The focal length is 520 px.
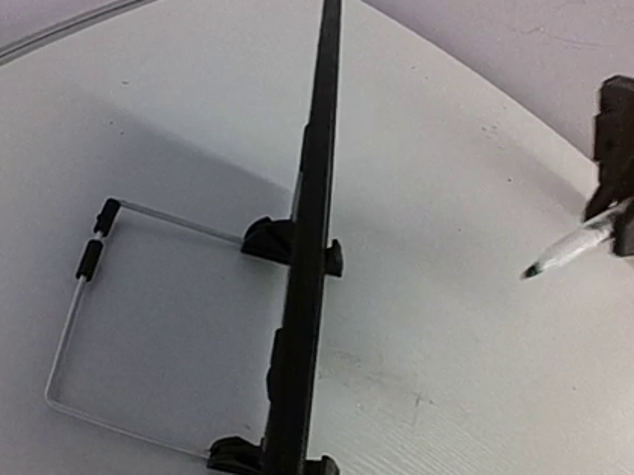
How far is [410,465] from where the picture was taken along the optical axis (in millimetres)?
309

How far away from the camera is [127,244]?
0.335m

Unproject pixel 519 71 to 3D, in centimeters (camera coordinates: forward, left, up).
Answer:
(74.8, -32.3, 26.2)

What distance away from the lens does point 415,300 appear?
401mm

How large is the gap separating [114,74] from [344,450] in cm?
38.2

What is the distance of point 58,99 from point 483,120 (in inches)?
20.14

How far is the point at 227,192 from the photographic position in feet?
1.311

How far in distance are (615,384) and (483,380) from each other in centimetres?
17.8

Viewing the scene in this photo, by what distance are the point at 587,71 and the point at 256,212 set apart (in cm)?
59.8

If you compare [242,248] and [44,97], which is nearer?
[242,248]

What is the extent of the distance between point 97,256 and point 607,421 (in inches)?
17.57

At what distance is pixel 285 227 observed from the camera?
36.8 cm

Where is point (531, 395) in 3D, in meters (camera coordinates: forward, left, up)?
(0.385, -0.179, -0.126)

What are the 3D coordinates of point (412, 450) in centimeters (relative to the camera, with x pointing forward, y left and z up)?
(31.7, -6.5, -13.9)

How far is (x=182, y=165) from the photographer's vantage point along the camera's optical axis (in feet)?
1.313

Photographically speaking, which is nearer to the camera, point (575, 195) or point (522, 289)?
point (522, 289)

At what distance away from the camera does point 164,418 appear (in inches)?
10.69

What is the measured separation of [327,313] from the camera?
1.183 ft

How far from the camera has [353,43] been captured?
655 mm

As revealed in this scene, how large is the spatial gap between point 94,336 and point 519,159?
0.541 m

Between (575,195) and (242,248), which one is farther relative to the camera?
(575,195)

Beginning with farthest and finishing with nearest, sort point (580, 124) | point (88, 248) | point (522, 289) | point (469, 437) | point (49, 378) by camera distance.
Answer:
point (580, 124), point (522, 289), point (469, 437), point (88, 248), point (49, 378)

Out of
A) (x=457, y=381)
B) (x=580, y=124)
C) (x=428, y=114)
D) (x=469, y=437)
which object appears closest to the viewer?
(x=469, y=437)
